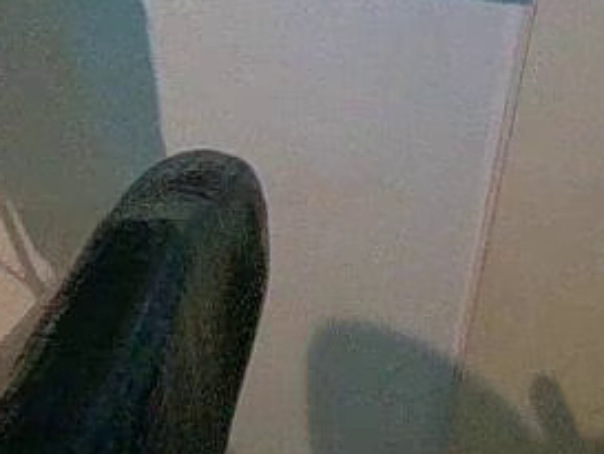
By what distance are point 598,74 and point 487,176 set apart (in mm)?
79

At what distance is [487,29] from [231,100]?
11.0cm

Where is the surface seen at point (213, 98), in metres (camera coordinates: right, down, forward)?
(-0.033, -0.049, 0.341)

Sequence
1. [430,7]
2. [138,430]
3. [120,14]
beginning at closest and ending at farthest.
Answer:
[138,430] → [430,7] → [120,14]

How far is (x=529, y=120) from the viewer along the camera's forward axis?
0.953 feet

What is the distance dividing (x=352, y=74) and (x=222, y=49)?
4.7 centimetres

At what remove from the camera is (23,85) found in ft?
1.218

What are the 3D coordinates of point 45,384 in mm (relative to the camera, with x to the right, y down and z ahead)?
(-18, 11, 67)

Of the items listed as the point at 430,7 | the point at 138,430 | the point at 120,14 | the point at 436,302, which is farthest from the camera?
the point at 436,302

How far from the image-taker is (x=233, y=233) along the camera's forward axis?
9.2cm

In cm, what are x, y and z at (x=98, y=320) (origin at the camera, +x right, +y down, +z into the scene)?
(-1.5, 0.7, 7.1)

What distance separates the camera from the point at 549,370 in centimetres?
44.0

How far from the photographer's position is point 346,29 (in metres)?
0.289

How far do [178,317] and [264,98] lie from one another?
0.265m

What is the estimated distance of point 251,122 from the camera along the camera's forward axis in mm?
347

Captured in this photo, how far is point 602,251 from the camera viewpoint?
339mm

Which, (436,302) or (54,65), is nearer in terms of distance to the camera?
(54,65)

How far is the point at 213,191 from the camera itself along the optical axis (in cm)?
9.2

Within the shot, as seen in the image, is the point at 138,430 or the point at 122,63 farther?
the point at 122,63

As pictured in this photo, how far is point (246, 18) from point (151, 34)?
41 mm

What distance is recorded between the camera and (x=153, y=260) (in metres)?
0.077

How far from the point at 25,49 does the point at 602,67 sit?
0.217 m

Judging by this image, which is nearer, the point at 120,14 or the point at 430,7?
the point at 430,7
